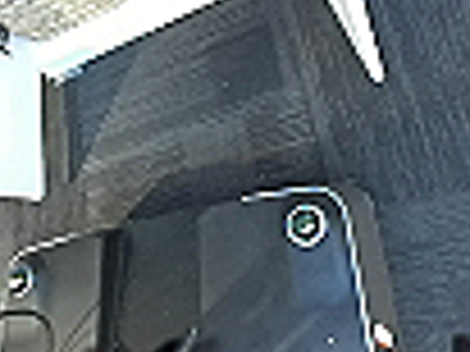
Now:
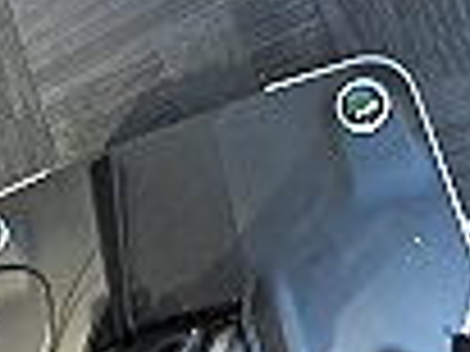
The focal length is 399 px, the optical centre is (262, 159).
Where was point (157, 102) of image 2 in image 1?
[176, 185]
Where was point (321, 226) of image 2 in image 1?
[263, 318]
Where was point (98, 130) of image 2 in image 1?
[124, 201]
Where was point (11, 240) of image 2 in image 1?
[33, 288]
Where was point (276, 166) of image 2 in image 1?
[238, 263]
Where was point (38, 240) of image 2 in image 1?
[53, 292]
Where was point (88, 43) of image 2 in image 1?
[130, 129]
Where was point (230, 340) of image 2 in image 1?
out of view
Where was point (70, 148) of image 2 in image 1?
[99, 213]
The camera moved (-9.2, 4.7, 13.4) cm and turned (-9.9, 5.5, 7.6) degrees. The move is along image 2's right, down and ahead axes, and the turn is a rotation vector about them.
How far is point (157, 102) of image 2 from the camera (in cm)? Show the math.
In image 1: (176, 185)
Lens distortion: small
Corrected for the turn = (176, 185) rotated by (9.9, -5.5, -7.6) degrees = (135, 130)
Disparity in y = 130 - 102 = 28 px
Pixels from centre = 130 - 159 = -29 px
Depth = (focal length · move down - pixels from centre · move ahead) / disparity = (399 · 4.7 - (-29) · 13.4) / 28 = (1875.3 - (-388.6)) / 28 = 2263.9 / 28 = 80.9 cm
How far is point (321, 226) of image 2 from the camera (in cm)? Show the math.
In image 1: (263, 318)
Lens distortion: small
Corrected for the turn = (263, 318) rotated by (9.9, -5.5, -7.6) degrees = (241, 244)
Disparity in x = 241 - 321 = -80 px
Pixels from centre = 241 - 262 = -21 px
Depth = (focal length · move right - pixels from centre · move ahead) / disparity = (399 · (-9.2) - (-21) · 13.4) / (-80) = (-3670.8 - (-281.4)) / (-80) = -3389.4 / (-80) = 42.4 cm
